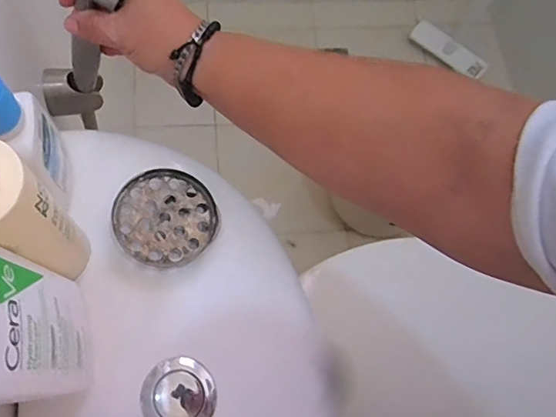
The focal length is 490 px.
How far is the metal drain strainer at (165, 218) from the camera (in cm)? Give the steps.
Endpoints: (111, 218), (219, 218)
Actual span ≈ 7.7 cm
Span in pixels = 219 − 111 = 108 px
Distance from the camera = focal length × actual span ÷ span in pixels = 490 × 7.7 ÷ 108 = 34.9 cm
